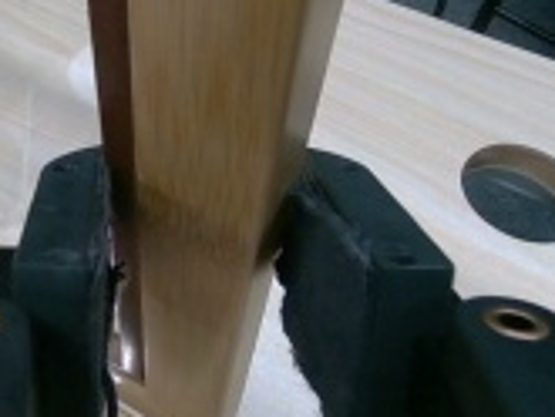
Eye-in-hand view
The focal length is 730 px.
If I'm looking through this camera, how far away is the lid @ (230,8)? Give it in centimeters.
~6.8 centimeters

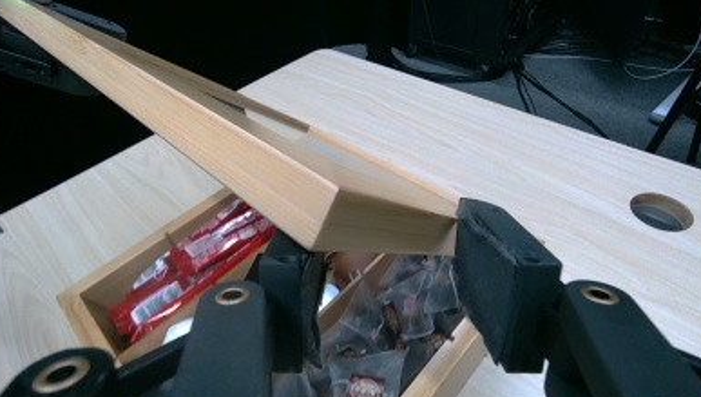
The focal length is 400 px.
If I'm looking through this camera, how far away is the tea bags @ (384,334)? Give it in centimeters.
~24.3 centimeters

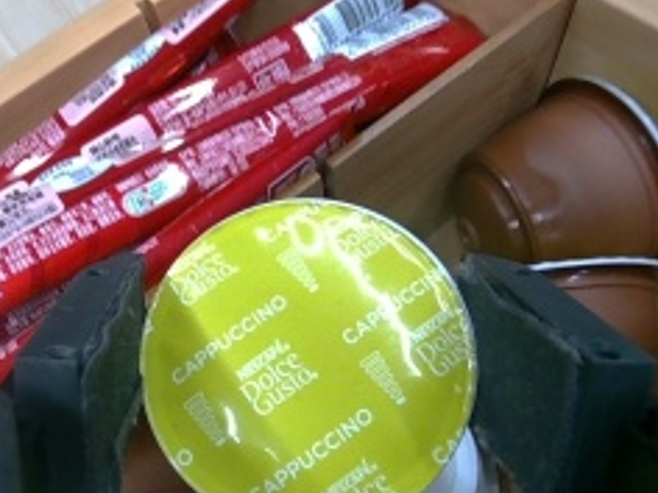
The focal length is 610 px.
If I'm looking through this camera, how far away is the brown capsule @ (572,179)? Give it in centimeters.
~13.4 centimeters

